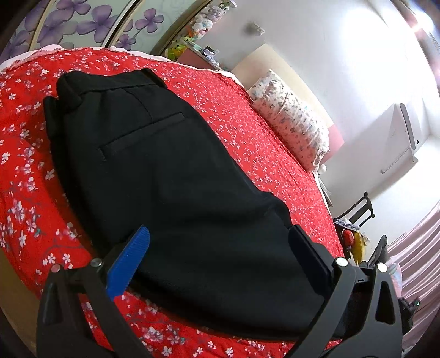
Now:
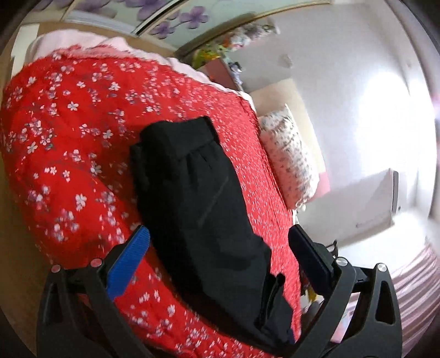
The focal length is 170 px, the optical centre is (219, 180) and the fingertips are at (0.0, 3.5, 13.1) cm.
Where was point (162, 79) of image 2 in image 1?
[97, 58]
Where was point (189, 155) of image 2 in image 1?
[105, 91]
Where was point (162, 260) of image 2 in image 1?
[73, 208]
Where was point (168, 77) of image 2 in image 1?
[106, 56]
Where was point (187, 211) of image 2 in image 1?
[84, 138]
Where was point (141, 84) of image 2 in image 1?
[70, 63]
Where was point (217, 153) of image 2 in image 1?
[158, 90]
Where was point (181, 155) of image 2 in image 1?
[88, 89]
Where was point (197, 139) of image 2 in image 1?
[123, 81]
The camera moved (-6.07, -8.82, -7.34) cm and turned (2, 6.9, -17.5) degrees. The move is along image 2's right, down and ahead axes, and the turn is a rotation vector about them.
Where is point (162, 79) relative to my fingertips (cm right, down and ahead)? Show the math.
Same point in image 1: (97, 58)
Lens distortion: too large to triangulate
Depth ≈ 23.2 cm
Right of the camera ≈ -9.3 cm
Down from the camera ≈ -16.5 cm
From the fingertips = (right, down, depth) − fingertips = (-9.3, -16.5, 23.2) − (0.0, 3.5, 13.1) = (-9.3, -20.0, 10.1) cm
Would the fingertips close on that exact spot? no
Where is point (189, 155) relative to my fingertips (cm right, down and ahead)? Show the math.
Same point in image 1: (105, 91)
Lens distortion: too large to triangulate
Depth ≈ 18.8 cm
Right of the camera = (x − centre x) × depth / focal length = (189 − 219) × 18.8 / 170 = -3.3 cm
Down from the camera = (y − centre y) × depth / focal length = (155 − 180) × 18.8 / 170 = -2.8 cm
From the fingertips = (right, down, depth) − fingertips = (-3.3, -2.8, 18.8) − (0.0, 3.5, 13.1) = (-3.3, -6.3, 5.7) cm
Would the fingertips close on that exact spot? no
